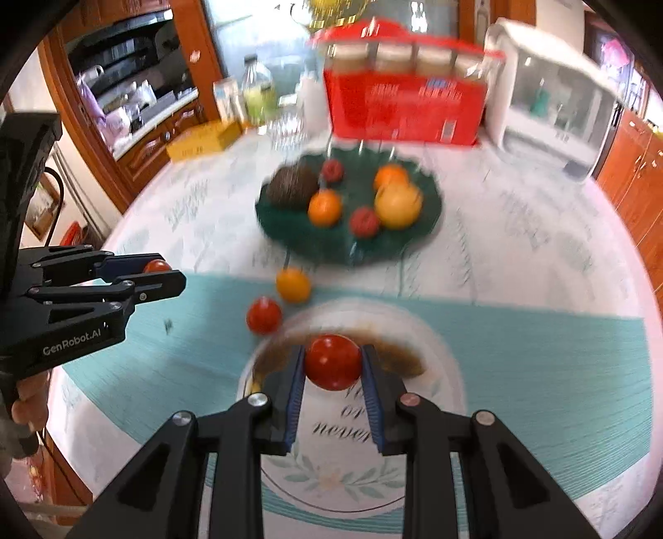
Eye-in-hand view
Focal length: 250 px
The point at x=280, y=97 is 6.6 cm above the table.
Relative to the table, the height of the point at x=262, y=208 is 2.3 cm.
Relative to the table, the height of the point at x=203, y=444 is 14.6 cm.
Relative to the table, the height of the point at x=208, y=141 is 3.5 cm.
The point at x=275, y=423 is 14.1 cm above the table.
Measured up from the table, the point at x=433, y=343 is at 0.0 cm.
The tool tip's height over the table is 9.3 cm.
